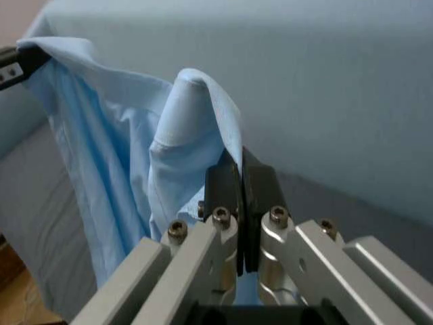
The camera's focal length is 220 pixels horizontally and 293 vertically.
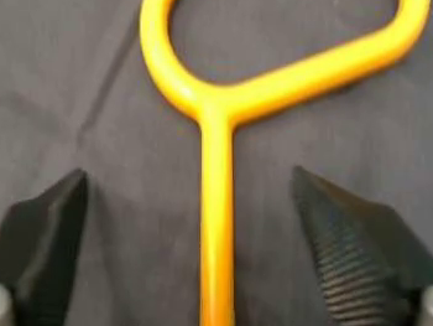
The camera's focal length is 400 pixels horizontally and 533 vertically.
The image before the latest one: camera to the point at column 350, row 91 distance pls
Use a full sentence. The point at column 350, row 91 lies at roughly 0.458m from the camera.
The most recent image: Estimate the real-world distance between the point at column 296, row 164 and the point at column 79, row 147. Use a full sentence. The distance from the point at column 296, row 164 to the point at column 79, row 147 is 0.083m.
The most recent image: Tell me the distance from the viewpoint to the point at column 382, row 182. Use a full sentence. Looking through the camera, the point at column 382, row 182 is about 0.164m away.
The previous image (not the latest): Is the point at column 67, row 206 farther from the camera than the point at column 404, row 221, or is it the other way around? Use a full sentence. Ranking the point at column 67, row 206 and the point at column 404, row 221 by depth, the farther comes out as the point at column 67, row 206.
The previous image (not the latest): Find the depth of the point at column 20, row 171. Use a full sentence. The distance between the lens and the point at column 20, row 171 is 0.904m.
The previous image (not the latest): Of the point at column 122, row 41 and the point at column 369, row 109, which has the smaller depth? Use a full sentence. In the comparison between the point at column 122, row 41 and the point at column 369, row 109, the closer to the camera is the point at column 369, row 109.
